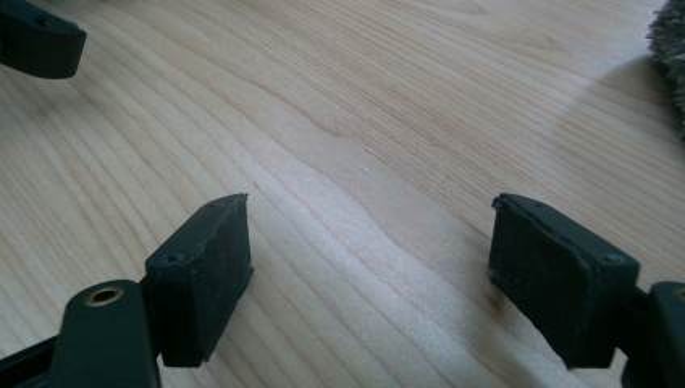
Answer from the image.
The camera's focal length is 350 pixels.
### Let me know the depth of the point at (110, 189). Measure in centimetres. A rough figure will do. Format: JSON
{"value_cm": 12}

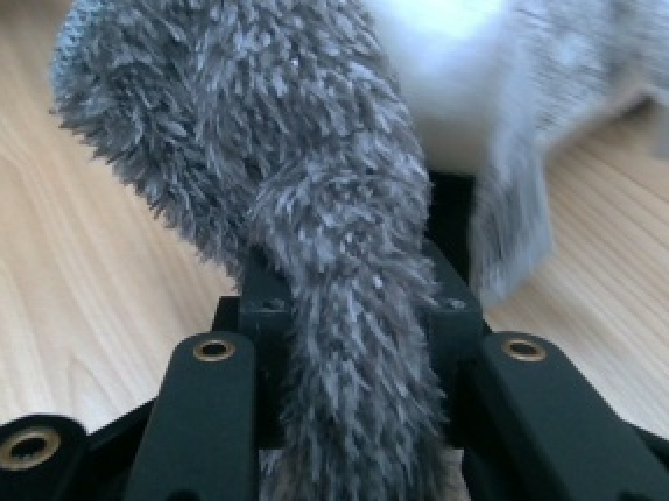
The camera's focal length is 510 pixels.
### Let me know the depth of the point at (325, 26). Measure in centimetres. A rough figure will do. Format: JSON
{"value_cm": 9}

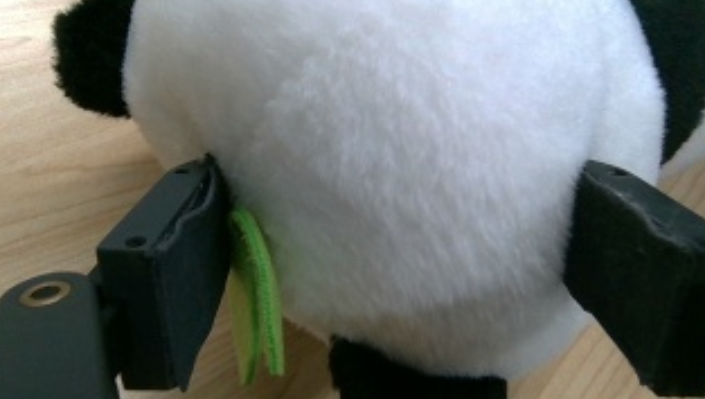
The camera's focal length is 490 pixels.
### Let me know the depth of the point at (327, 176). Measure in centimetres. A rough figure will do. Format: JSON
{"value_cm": 9}

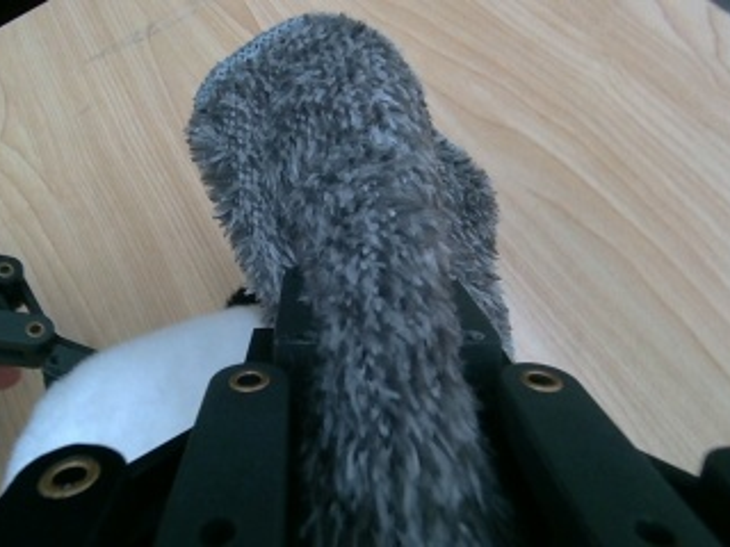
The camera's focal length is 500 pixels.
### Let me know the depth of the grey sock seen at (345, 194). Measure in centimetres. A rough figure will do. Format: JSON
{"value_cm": 9}

